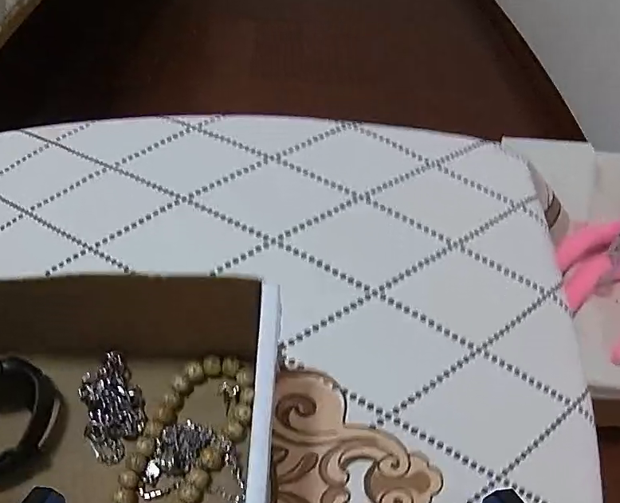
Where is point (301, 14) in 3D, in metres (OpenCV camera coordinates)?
(-0.012, -0.699, 1.322)

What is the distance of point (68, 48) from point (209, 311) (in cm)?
134.4

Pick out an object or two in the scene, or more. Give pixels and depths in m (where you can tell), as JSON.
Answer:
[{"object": "silver chain", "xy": [113, 405]}, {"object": "table", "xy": [396, 258], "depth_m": 0.271}, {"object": "open cardboard box", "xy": [258, 449], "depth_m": 0.138}, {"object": "beige bead bracelet", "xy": [213, 458]}, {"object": "black bracelet", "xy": [1, 421]}]

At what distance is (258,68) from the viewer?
113.5 centimetres

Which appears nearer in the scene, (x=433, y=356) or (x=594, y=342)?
(x=433, y=356)

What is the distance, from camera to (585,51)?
36.08 inches

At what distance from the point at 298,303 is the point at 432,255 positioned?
3.27 inches

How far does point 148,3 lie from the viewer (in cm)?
135.9

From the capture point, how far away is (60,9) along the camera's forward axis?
1367 millimetres

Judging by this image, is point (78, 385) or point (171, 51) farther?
point (171, 51)

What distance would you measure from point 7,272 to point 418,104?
1.01 metres

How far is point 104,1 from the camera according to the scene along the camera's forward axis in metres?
1.39

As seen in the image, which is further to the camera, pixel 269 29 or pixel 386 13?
pixel 386 13

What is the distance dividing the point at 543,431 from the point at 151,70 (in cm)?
117.1

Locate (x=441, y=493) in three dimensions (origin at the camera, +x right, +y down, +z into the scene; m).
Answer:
(0.062, 0.106, 0.197)

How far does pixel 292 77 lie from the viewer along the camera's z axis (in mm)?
1119

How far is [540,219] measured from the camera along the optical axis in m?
0.30

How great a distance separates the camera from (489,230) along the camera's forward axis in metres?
0.29
